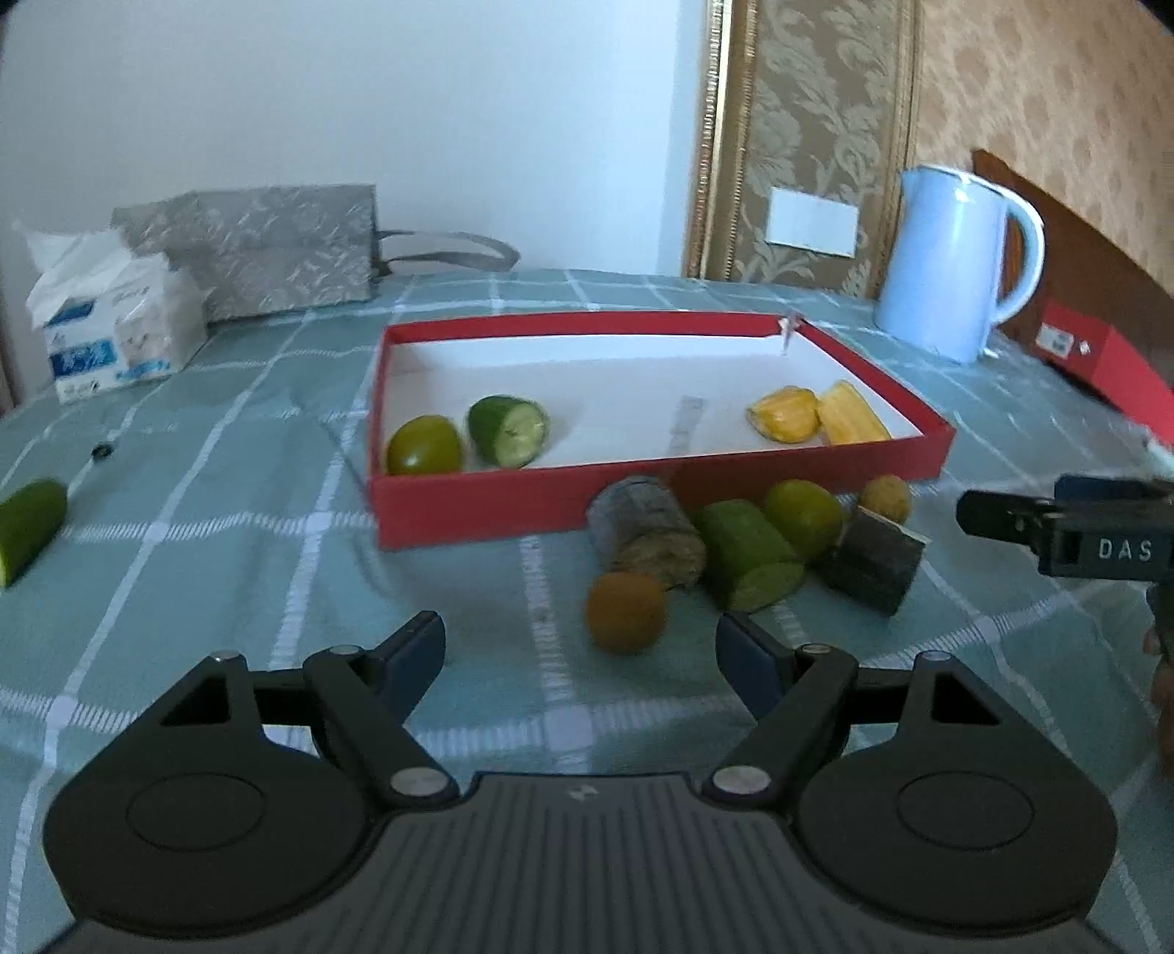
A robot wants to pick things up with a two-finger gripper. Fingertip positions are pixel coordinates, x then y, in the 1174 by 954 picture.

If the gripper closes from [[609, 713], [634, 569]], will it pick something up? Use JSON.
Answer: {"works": false, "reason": "blocked"}

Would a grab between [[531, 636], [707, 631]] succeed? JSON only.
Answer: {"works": true}

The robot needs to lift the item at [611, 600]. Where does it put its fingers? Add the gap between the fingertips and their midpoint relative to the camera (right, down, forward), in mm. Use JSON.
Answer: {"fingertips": [[532, 591], [720, 675]], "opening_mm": 69, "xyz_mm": [13, 47, 174]}

